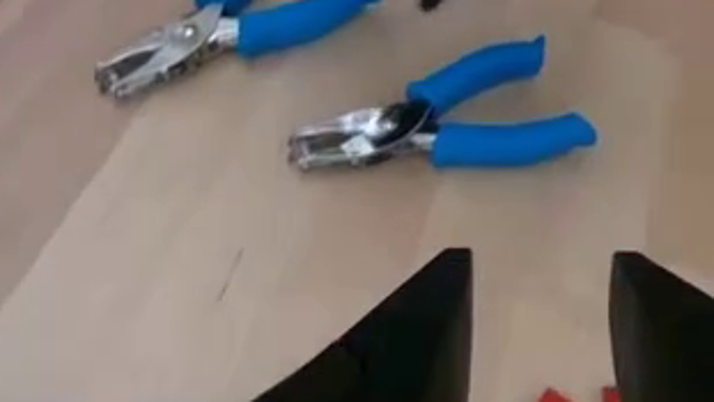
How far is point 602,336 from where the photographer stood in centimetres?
30.0

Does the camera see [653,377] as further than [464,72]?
No

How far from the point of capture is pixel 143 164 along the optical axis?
0.342m

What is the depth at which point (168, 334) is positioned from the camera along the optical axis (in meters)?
0.304

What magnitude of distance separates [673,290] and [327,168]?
0.261 metres

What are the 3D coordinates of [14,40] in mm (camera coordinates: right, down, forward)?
(-161, -78, 376)

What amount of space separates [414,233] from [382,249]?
16mm

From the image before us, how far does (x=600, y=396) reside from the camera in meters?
0.288

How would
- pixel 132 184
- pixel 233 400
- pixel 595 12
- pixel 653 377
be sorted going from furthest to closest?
pixel 595 12 > pixel 132 184 > pixel 233 400 > pixel 653 377

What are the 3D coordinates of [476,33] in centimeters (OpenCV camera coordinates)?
(6.3, -8.8, 38.0)

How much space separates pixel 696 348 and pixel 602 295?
249 mm

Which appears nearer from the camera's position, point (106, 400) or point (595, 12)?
point (106, 400)

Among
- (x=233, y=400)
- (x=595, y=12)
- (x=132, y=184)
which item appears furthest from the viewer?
(x=595, y=12)

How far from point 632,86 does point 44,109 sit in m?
0.281

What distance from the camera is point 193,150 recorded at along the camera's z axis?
34.6 centimetres

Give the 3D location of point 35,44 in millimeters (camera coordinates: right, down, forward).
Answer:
(-151, -75, 375)

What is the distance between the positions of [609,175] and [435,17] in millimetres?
125

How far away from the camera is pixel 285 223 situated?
1.072 ft

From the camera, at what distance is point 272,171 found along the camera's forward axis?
13.39 inches

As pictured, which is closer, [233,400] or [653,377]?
[653,377]

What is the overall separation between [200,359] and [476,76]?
0.172 meters

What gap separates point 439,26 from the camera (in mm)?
383

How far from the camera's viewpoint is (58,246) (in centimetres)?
32.3
